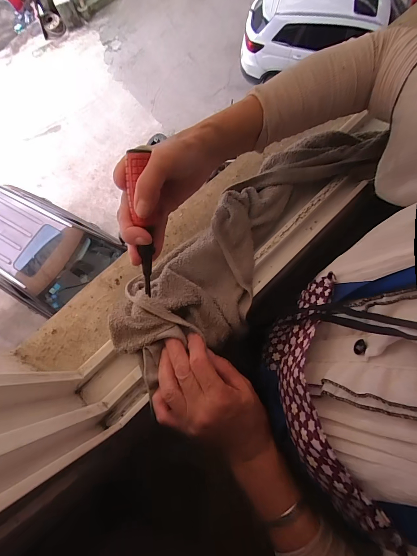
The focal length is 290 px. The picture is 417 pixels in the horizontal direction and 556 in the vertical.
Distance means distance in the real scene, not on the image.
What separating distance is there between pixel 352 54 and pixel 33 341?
48.0 centimetres

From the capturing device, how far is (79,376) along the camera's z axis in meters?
0.321

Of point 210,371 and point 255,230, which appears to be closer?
point 210,371

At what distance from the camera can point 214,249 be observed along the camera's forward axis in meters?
0.348

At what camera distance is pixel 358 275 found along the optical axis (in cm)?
25.4

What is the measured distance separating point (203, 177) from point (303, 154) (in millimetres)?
140

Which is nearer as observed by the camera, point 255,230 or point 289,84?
point 289,84

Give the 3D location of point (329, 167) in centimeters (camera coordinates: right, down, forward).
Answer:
(14.7, -13.4, 35.7)

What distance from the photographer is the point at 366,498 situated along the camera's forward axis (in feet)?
0.665

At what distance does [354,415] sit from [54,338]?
0.340m

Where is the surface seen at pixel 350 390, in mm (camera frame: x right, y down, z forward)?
(103, 82, 213)

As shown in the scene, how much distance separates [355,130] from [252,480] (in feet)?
1.555

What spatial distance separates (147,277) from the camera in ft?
1.026

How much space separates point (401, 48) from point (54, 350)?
49.0 centimetres

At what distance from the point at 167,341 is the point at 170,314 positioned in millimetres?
28

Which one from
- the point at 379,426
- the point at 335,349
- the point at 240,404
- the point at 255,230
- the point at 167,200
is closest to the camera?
the point at 379,426

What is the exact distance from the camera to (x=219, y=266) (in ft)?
1.151

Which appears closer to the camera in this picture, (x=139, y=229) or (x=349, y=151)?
(x=139, y=229)

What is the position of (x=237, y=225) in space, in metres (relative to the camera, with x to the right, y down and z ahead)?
(0.034, -0.061, 0.340)

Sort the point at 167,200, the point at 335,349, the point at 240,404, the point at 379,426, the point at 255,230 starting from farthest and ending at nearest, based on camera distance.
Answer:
the point at 255,230 → the point at 167,200 → the point at 240,404 → the point at 335,349 → the point at 379,426

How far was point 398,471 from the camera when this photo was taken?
0.604 feet

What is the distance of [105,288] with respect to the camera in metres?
0.391

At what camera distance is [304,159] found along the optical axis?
364mm
